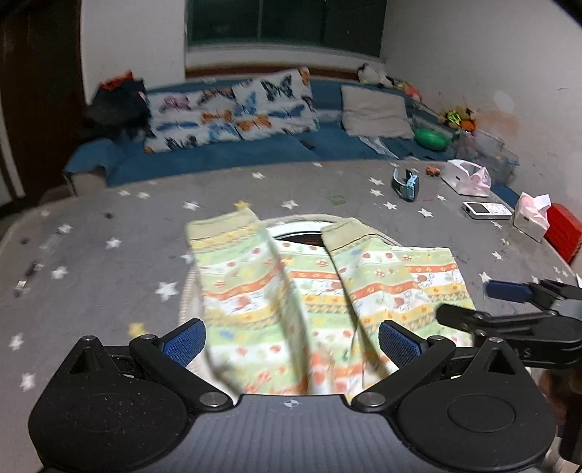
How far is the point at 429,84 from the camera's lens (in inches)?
73.93

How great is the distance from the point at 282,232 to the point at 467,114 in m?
2.101

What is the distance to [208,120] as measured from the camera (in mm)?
1483

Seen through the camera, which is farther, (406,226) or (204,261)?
(406,226)

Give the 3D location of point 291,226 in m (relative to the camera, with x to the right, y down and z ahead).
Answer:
(-0.002, -0.041, 0.385)

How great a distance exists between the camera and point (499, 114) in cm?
134.2

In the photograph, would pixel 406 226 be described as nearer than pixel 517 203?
Yes

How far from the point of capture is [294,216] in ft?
1.320

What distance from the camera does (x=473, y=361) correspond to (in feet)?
0.229

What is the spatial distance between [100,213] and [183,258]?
0.223 metres

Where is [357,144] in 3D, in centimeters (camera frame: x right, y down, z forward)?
(43.0, -74.1, 165.7)

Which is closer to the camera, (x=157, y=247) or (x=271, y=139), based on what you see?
(x=157, y=247)

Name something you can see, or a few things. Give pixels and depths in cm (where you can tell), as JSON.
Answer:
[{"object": "tissue box", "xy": [531, 215]}, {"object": "grey star-print table", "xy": [109, 218], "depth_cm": 37.0}, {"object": "red box", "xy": [564, 229]}]

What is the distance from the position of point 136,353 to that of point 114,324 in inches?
8.38

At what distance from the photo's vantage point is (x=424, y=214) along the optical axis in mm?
443

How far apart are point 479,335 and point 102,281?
390mm

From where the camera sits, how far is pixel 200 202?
41.7 cm

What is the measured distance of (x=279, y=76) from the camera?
1.546m
